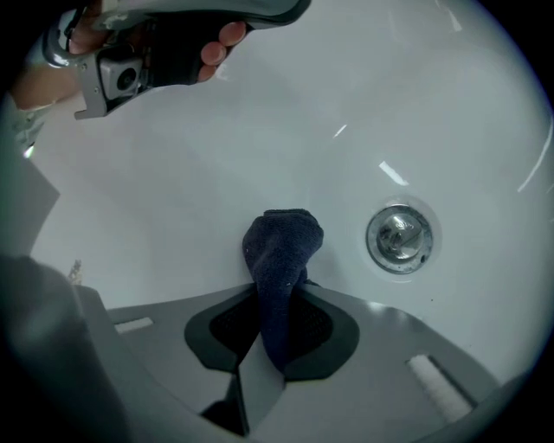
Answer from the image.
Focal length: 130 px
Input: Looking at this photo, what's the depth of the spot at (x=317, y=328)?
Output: It's roughly 2 in from the lens.
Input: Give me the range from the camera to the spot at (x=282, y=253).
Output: Maybe 3 in.
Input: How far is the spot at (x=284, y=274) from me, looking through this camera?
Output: The camera is 3 in from the spot at (x=284, y=274).
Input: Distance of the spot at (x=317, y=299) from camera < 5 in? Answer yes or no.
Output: yes
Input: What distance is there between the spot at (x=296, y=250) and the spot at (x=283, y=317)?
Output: Around 2 in, point to point.
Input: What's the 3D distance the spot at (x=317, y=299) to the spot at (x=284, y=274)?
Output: Around 1 in.
